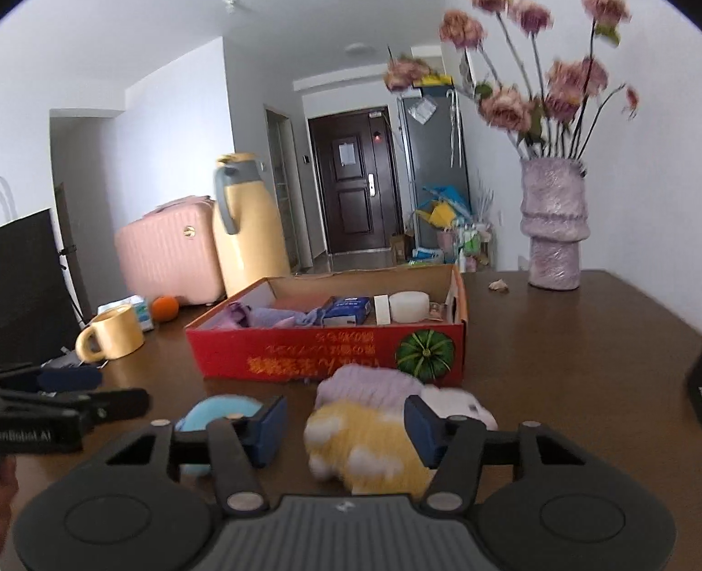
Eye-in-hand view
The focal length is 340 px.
Query: i need the depth for the spot at 356,428
Measure in mm.
Result: 200
Query: Given the spot at 373,170 and the spot at 248,248, return the one closer to the camera.
Result: spot at 248,248
Query: For this image, determine the depth of the spot at 218,560. Measure in mm.
Result: 34
Query: Give the 3D distance separating the spot at 410,219 and the spot at 430,169. Measure in mm.
Result: 1485
Query: Note to self: check how much farther the spot at 410,219 is from the camera than the spot at 300,430. Measure in mm.
Result: 4116
